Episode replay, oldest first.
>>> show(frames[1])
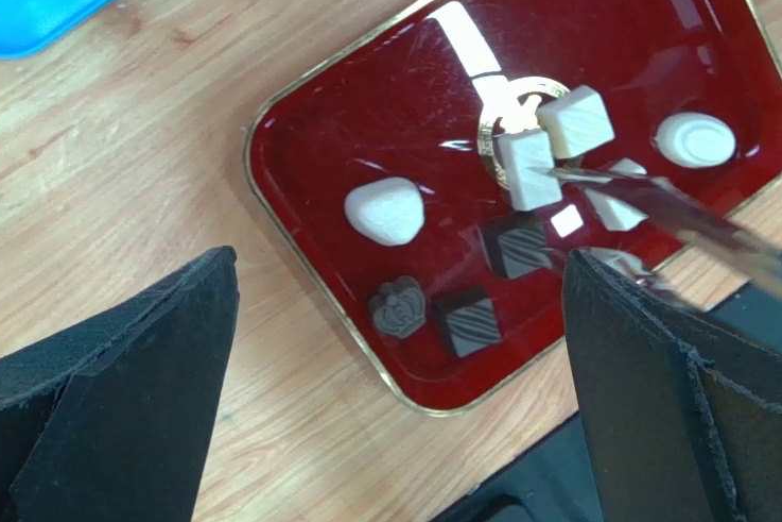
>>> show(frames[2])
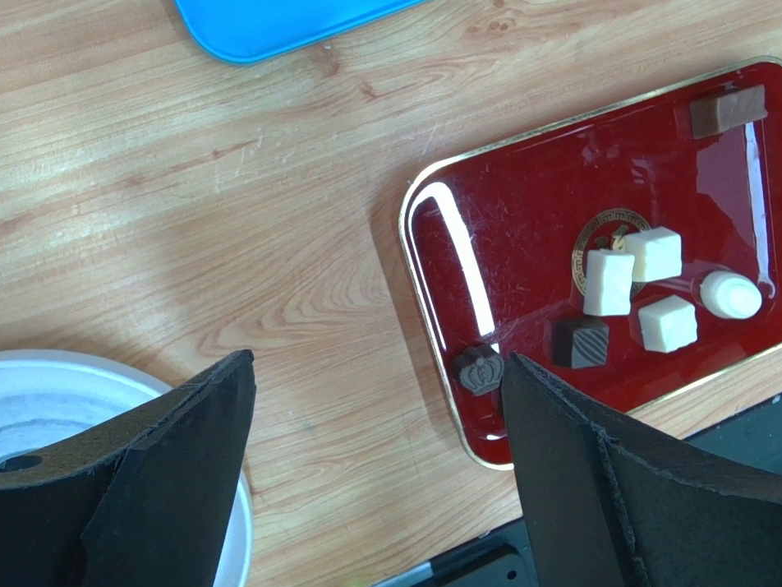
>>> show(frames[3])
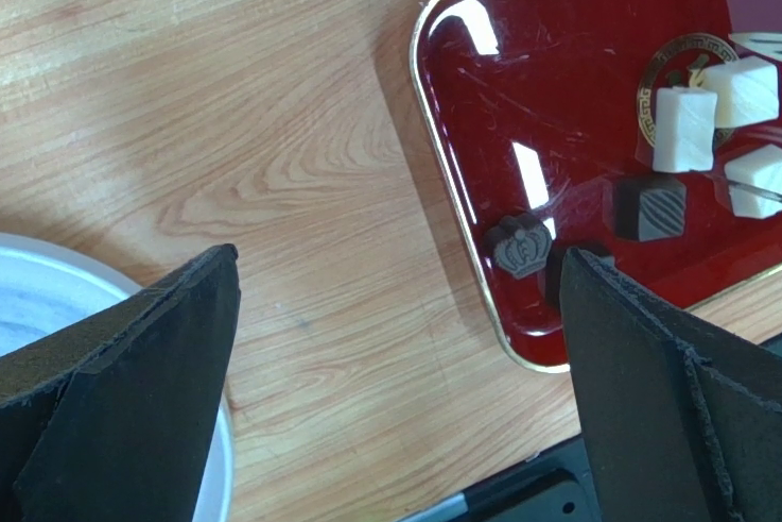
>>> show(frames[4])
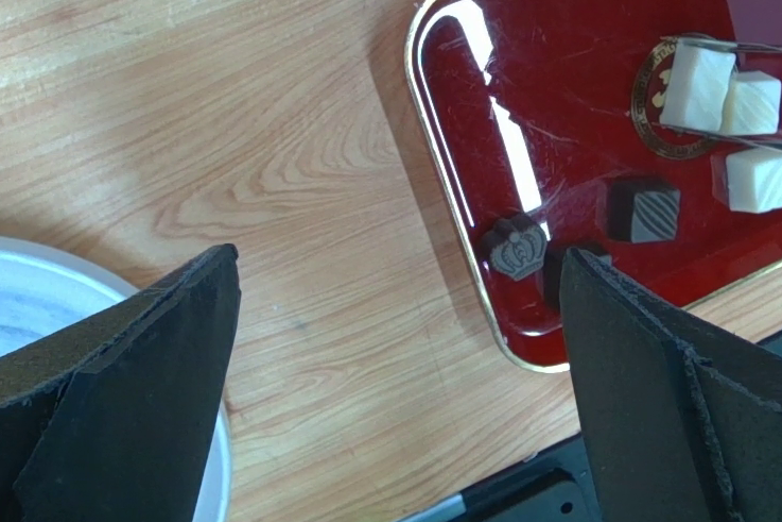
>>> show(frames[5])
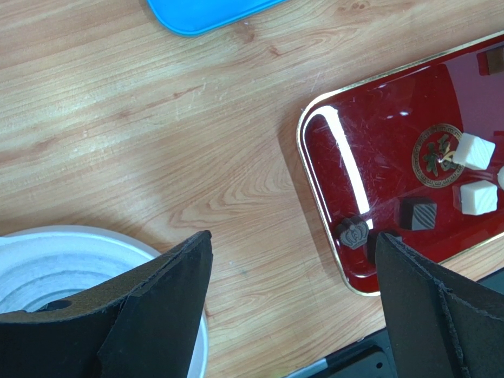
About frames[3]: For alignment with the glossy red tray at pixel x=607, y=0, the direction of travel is right.
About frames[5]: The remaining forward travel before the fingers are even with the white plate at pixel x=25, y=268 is 1.2 inches.
